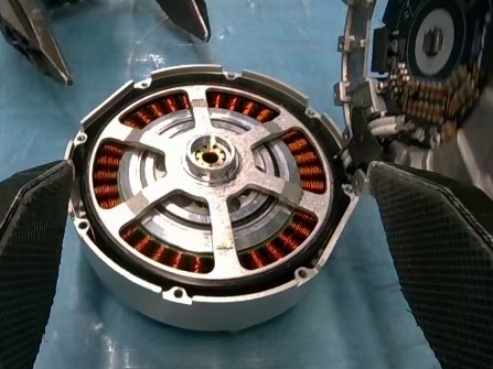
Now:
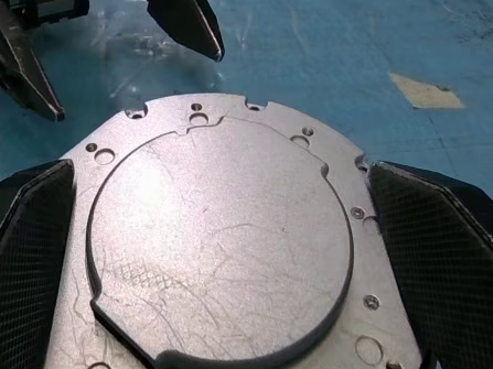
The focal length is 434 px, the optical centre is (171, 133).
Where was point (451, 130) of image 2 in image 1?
hidden
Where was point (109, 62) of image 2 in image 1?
[137, 15]
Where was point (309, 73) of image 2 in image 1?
[306, 29]
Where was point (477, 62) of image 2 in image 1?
hidden
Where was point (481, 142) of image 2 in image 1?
hidden
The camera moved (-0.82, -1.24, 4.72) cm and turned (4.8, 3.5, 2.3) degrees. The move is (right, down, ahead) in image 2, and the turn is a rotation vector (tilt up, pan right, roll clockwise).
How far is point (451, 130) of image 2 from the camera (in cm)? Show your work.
In image 1: hidden, so can't triangulate
Estimated depth ≈ 19.7 cm
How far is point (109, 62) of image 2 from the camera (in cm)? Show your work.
In image 1: (137, 15)
Lens distortion: small
With the camera's turn undone = (137, 15) rotated by (-4.8, -3.5, -2.3) degrees = (107, 55)
Disparity in y = 55 - 62 = -7 px, too small to triangulate
Estimated depth ≈ 22.5 cm
